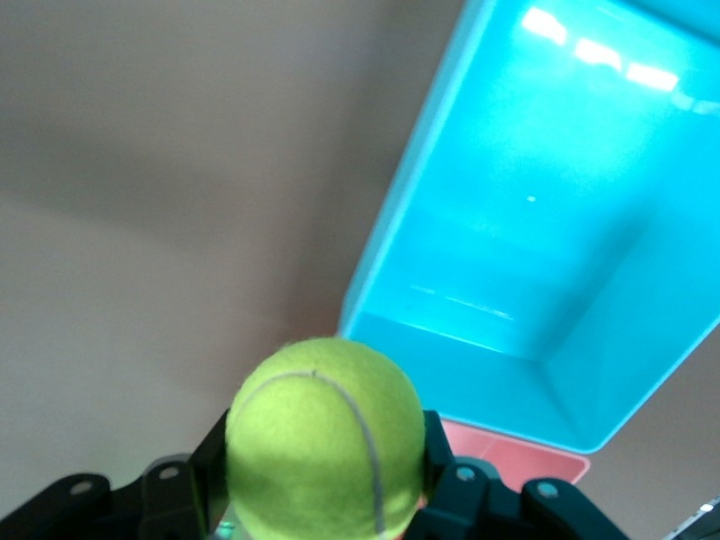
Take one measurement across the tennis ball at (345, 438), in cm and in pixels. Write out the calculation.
True span ≈ 5.7 cm
Endpoints: (226, 438), (423, 438)
Apparent span = 423 - 226 = 197 px
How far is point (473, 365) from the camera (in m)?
0.405
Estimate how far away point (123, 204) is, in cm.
35.6
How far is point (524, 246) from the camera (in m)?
0.383
